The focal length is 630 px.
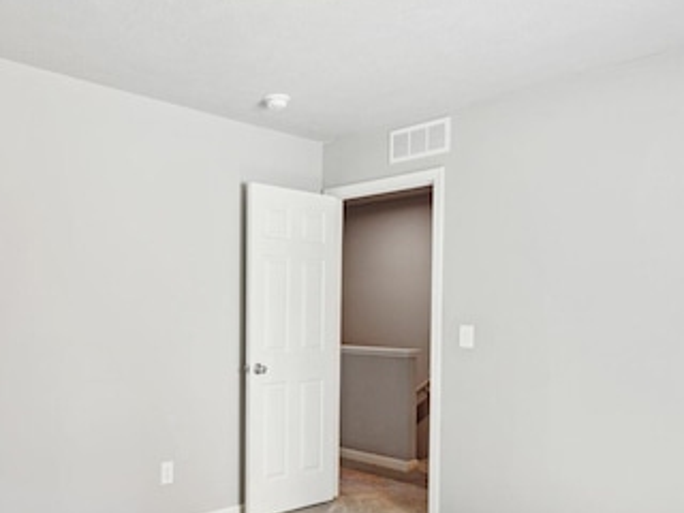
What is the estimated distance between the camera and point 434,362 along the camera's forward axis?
396 cm

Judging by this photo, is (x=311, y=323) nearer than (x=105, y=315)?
No

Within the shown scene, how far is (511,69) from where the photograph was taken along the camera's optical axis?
135 inches

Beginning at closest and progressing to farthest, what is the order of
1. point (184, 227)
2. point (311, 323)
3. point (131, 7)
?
point (131, 7) < point (184, 227) < point (311, 323)

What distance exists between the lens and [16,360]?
2.74 meters

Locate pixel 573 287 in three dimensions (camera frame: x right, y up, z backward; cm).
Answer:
(111, -18, -349)

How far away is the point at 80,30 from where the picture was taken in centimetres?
262

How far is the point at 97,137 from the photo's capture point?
125 inches

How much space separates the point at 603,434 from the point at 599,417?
0.08 m

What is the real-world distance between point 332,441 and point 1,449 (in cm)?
228

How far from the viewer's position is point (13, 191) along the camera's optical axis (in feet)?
9.19

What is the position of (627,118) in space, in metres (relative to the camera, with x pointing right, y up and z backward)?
(1.28, 0.62, -3.40)

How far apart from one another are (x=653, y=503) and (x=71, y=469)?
2.76 m

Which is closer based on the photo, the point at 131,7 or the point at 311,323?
the point at 131,7

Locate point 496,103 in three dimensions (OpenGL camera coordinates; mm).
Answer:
(793, 812, -3823)

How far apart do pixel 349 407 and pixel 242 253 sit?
7.30 ft

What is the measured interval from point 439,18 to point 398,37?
0.21 metres

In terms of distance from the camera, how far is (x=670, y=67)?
10.9ft

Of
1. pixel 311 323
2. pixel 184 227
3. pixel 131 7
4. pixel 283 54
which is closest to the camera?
pixel 131 7

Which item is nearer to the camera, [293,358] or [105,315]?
[105,315]

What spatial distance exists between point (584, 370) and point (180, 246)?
2194 millimetres

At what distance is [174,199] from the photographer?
3541 mm

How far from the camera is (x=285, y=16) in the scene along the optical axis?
2671 mm
